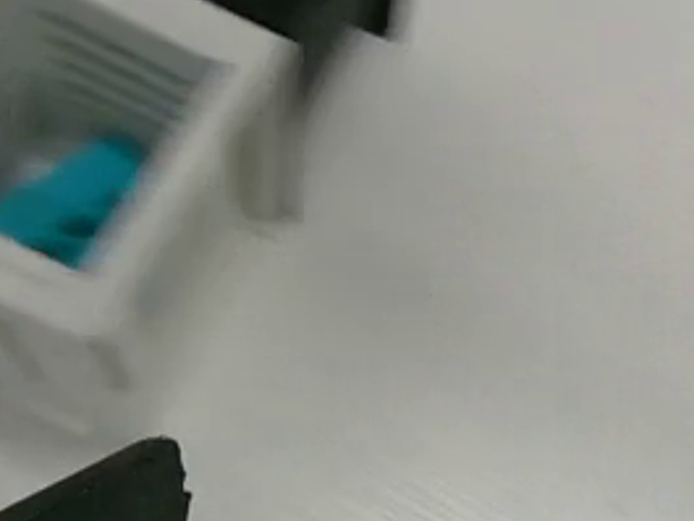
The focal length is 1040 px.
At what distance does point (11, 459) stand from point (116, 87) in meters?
0.14

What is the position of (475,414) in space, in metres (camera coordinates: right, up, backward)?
(0.051, -0.061, -0.404)

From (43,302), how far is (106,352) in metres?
0.02

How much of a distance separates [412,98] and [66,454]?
203mm

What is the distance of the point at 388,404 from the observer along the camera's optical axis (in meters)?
0.40

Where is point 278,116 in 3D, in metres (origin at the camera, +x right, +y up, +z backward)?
(-0.020, 0.045, -0.336)

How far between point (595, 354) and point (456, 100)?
129 millimetres

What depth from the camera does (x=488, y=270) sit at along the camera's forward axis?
0.43 metres

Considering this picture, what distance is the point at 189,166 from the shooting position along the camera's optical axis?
0.962 ft

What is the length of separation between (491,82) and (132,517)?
14.25 inches

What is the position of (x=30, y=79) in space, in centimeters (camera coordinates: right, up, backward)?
(-10.3, 5.9, -36.7)

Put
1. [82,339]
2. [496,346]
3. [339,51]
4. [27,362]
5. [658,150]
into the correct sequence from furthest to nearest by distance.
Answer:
[658,150], [496,346], [339,51], [27,362], [82,339]

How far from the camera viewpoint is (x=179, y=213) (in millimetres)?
290

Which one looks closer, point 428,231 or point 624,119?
point 428,231

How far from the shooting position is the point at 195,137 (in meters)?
0.30

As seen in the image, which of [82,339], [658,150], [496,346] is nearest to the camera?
[82,339]

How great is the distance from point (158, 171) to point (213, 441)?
13.7 centimetres

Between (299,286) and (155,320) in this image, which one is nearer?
(155,320)

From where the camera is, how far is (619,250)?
0.44m

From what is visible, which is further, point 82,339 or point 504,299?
point 504,299

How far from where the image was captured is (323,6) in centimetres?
31.9

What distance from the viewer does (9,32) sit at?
341mm

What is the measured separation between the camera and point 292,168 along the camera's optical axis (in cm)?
38.4
